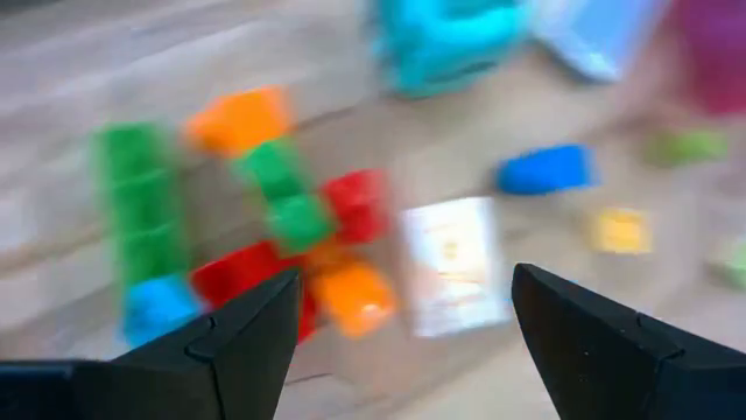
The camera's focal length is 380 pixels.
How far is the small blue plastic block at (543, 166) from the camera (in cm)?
27.4
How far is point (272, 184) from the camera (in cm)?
19.5
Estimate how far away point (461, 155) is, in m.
0.293
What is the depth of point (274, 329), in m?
0.083
